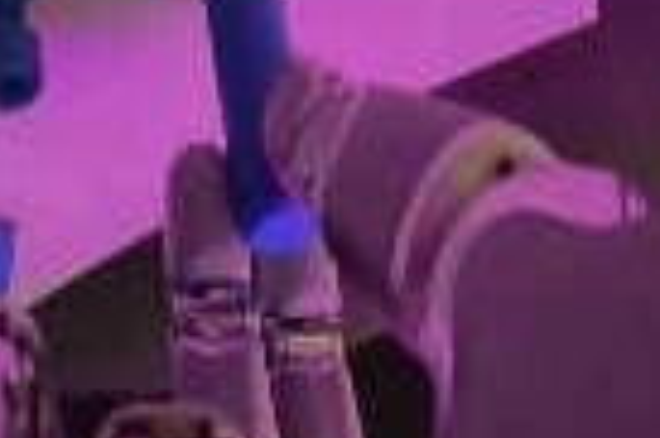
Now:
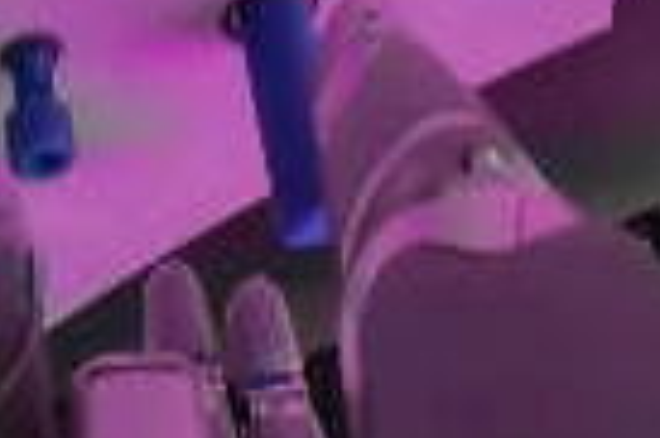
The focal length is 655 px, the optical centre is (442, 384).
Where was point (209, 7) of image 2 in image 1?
out of view
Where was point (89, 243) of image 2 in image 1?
[51, 206]
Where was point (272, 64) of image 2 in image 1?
[245, 6]
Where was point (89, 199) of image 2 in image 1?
[52, 153]
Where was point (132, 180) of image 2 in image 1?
[106, 146]
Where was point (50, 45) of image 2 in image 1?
out of view
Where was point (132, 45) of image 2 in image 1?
out of view
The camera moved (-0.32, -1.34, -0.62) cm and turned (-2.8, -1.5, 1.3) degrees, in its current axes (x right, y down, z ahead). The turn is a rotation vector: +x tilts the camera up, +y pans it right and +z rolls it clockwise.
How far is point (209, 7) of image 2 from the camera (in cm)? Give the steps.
Match in image 1: out of view, so can't triangulate
Estimated depth ≈ 12.2 cm
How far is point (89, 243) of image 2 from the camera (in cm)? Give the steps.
Match in image 1: (51, 206)
Lens distortion: too large to triangulate
Estimated depth ≈ 20.2 cm
